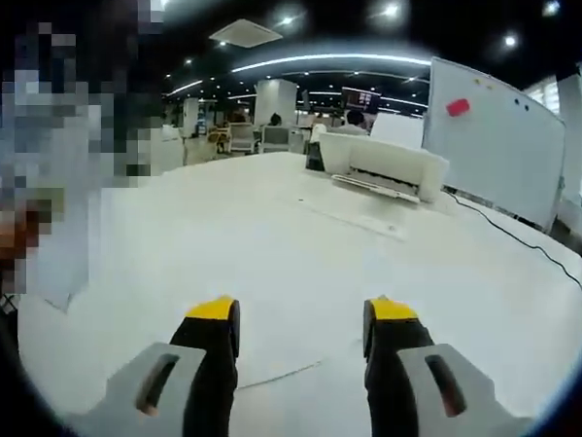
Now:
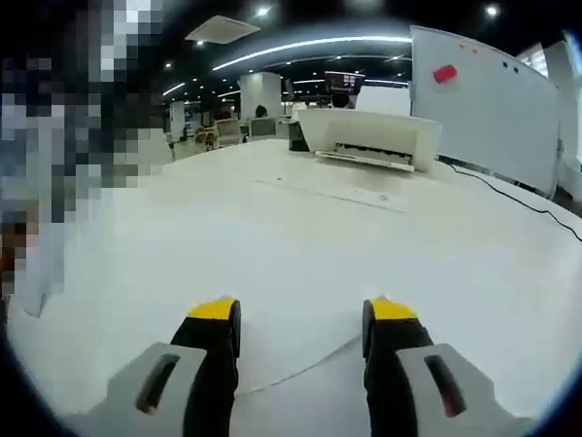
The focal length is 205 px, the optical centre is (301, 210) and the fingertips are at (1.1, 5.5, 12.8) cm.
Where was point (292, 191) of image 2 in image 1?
[305, 210]
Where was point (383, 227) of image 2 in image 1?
[387, 252]
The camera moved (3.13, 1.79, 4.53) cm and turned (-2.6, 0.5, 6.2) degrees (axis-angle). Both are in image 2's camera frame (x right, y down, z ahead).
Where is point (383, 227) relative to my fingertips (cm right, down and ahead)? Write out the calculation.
Same point in image 1: (387, 252)
Lens distortion: small
Without the rotation = (387, 252) rotated by (2.6, -0.5, -6.2) degrees = (388, 233)
Disparity in y = 233 - 227 = 6 px, too small to triangulate
Depth by eye ≈ 23.5 cm
Right of the camera ≈ 10.0 cm
Down from the camera ≈ 2.1 cm
From the fingertips = (right, down, depth) - fingertips = (10.0, 2.1, 23.5) - (1.1, 5.5, 12.8) = (8.9, -3.4, 10.7) cm
If I closed now, would that point be between the fingertips? no
